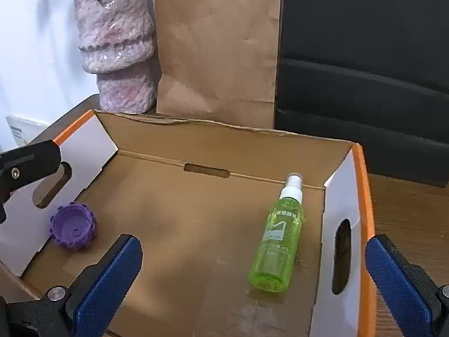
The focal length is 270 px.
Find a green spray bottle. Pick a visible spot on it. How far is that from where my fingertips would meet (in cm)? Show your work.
Where the fingertips would meet: at (256, 230), depth ≈ 12.9 cm
Green spray bottle: at (271, 269), depth ≈ 18.4 cm
Ahead = object depth - fingertip depth = 18.4 - 12.9 = 5.5 cm
Right of the fingertips ≈ 1.2 cm
Down from the fingertips ≈ 4.6 cm
Total distance = sqrt(ahead^2 + right^2 + down^2) = sqrt(5.5^2 + 1.2^2 + 4.6^2) = 7.3 cm
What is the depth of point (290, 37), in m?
0.269
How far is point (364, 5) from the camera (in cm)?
22.5
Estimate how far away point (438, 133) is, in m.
0.269
